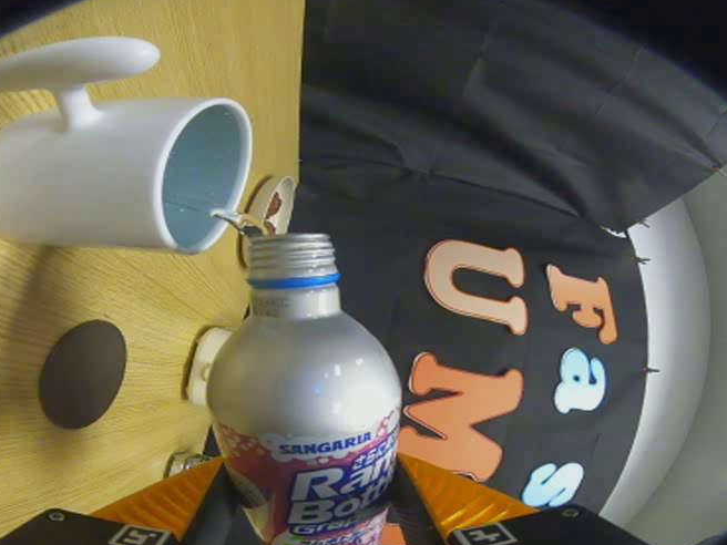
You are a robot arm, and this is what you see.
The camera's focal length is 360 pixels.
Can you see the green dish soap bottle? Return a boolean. false
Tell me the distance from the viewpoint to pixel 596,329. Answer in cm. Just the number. 90.9
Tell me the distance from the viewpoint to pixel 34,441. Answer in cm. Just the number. 13.3
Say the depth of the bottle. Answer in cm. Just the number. 8.6
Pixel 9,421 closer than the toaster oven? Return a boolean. no toaster oven visible
